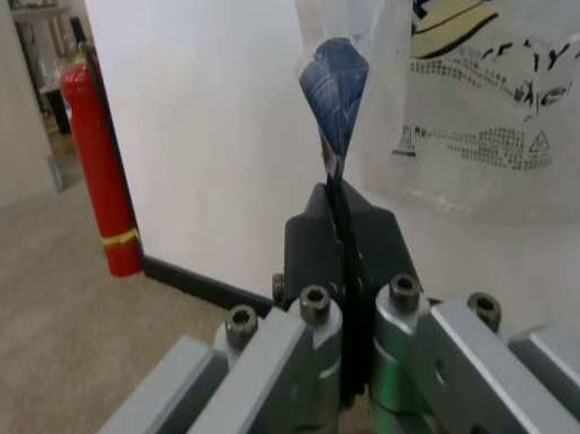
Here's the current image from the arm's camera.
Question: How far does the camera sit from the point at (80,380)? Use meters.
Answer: 0.758 meters

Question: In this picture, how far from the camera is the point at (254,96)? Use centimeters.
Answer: 60.4 centimeters

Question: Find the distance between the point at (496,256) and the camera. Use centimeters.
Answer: 46.3 centimeters

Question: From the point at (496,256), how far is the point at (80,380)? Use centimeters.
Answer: 79.2 centimeters

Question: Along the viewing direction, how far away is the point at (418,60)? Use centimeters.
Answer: 41.7 centimeters

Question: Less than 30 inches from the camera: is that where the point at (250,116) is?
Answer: Yep

